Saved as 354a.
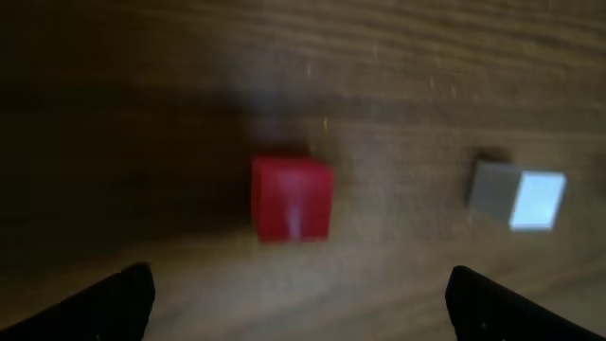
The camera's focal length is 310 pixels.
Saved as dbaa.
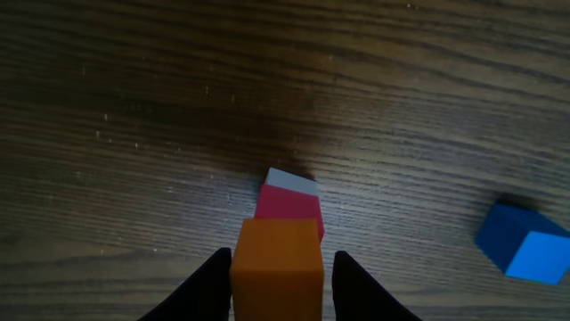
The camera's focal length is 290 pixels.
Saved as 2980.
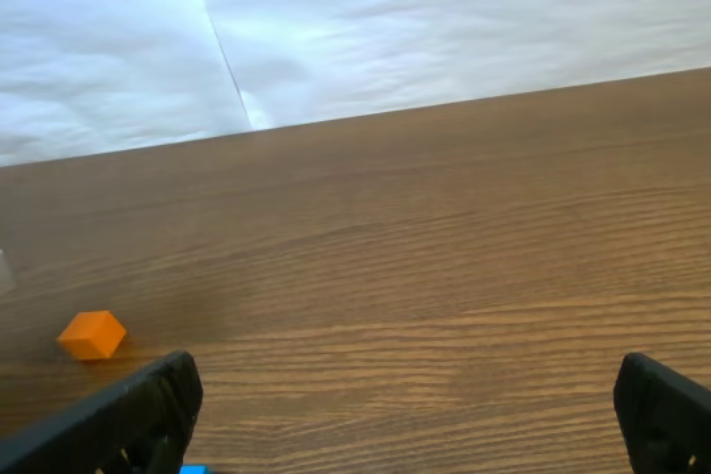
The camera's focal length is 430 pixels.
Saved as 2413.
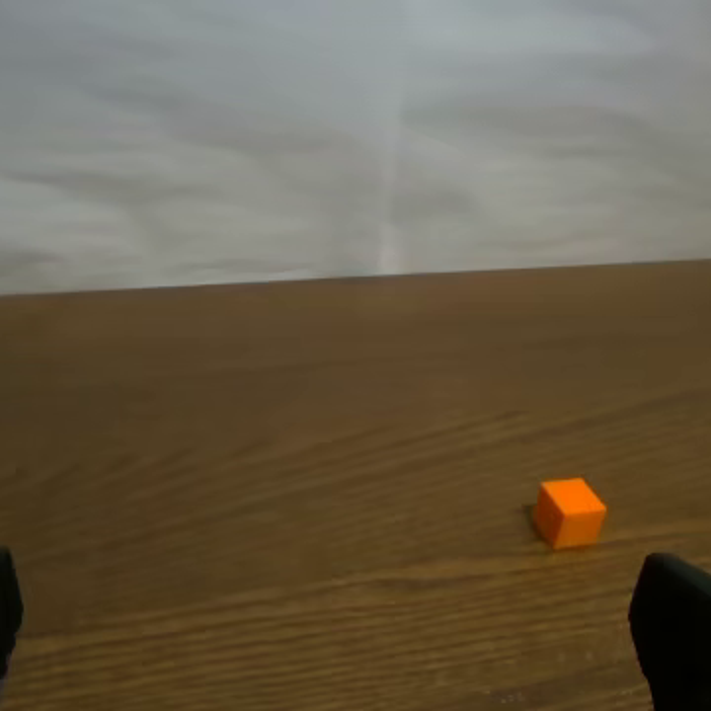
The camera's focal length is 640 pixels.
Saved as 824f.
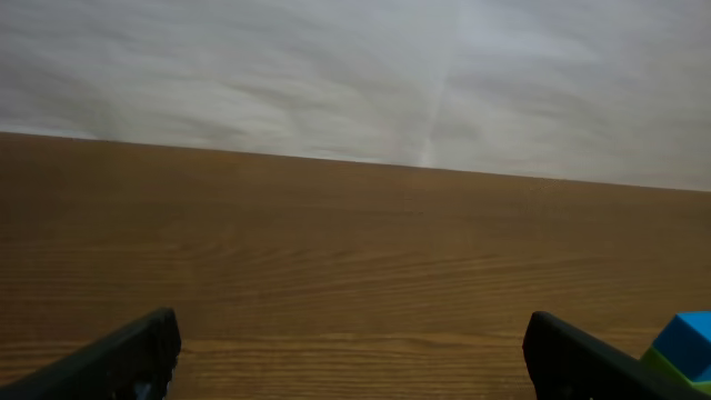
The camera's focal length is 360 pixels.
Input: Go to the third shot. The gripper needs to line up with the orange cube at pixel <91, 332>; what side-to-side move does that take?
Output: To line the gripper up with the orange cube at pixel <91, 332>, it needs to move 23.7 cm left.
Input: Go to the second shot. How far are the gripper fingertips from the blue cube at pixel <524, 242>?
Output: The blue cube at pixel <524, 242> is located 11.8 cm from the end effector's fingertips.
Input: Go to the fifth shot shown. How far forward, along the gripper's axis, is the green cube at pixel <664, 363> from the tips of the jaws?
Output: Only counting the approach direction, the green cube at pixel <664, 363> is forward of the fingertip plane by 10.1 cm.
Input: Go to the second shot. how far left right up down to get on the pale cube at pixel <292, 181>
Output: Depth aside, aligning with the pale cube at pixel <292, 181> needs a move of 0.3 cm right and 0.2 cm up.
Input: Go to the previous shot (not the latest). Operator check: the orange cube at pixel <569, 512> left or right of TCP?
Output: Relative to my fingers, the orange cube at pixel <569, 512> is on my right.
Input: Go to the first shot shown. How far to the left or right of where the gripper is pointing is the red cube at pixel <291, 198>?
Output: The left-right offset of the red cube at pixel <291, 198> with respect to the end effector is 0.3 cm left.
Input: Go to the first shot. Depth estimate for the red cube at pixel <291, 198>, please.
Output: The red cube at pixel <291, 198> is at a depth of 10.8 cm.
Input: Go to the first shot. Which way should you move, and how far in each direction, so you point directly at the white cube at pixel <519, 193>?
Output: To face the white cube at pixel <519, 193> head-on, the hand should translate 9.6 cm right and 0.6 cm up.
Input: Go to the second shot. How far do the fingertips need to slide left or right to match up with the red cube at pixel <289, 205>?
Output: I need to move sideways to line up with the red cube at pixel <289, 205>, and the move is 0.2 cm right.
